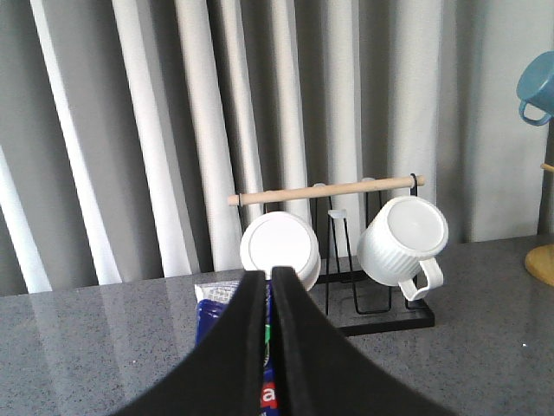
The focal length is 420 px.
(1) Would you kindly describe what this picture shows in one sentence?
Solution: A dark gripper reaches over a speckled grey surface towards a black wire rack with a wooden bar holding white dishware, with a pale curtain behind and a blue mug at the upper right.
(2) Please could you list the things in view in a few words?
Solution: Rack, white mug, round white dishware, blue mug, curtain, gripper
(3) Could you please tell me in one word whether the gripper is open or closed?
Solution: Closed
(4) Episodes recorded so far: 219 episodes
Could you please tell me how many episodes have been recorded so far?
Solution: So far, 219 episodes have been recorded.
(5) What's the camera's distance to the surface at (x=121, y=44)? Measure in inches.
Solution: 23
